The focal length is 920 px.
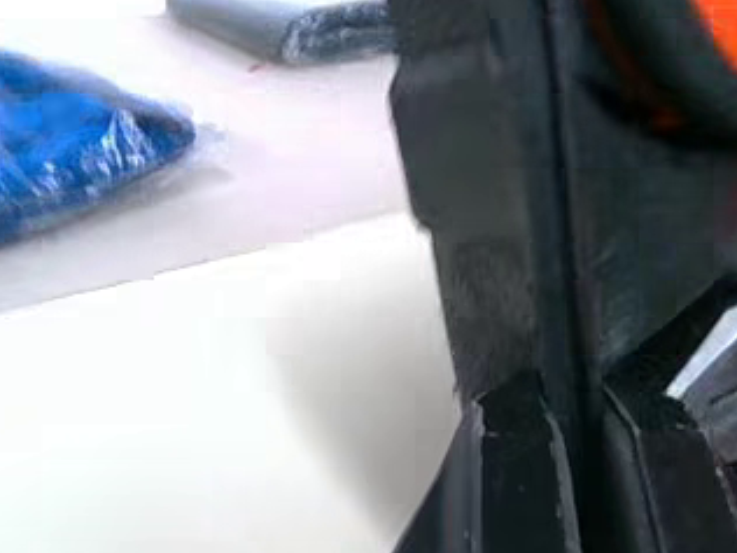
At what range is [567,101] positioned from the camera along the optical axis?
0.284 feet

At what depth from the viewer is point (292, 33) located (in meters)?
0.497

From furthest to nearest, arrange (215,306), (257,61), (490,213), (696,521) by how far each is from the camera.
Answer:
(257,61), (215,306), (490,213), (696,521)

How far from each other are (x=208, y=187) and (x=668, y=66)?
0.278 meters

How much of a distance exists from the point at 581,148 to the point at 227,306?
0.184 meters

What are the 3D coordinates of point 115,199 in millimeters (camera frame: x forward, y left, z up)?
(327, 84, 25)

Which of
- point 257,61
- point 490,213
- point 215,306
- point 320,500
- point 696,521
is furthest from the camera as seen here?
point 257,61

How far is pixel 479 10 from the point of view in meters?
0.084

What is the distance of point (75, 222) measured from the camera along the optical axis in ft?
1.068

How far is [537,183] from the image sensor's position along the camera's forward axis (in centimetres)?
8.6

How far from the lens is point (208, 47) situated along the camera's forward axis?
1.914 feet

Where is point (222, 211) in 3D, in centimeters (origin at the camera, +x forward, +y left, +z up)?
(33.3, 5.0, 2.2)

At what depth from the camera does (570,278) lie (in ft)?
0.292

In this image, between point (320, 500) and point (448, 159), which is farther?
point (320, 500)

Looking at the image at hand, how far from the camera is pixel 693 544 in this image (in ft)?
0.206

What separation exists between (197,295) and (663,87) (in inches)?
7.77

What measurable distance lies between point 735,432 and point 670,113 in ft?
0.127

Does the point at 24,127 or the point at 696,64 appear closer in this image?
the point at 696,64

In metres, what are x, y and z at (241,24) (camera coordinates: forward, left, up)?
(0.545, 0.070, 0.141)

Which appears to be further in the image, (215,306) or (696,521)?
(215,306)

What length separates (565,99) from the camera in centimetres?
8.6

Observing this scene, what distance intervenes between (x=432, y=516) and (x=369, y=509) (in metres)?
0.111

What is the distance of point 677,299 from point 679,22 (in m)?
0.031
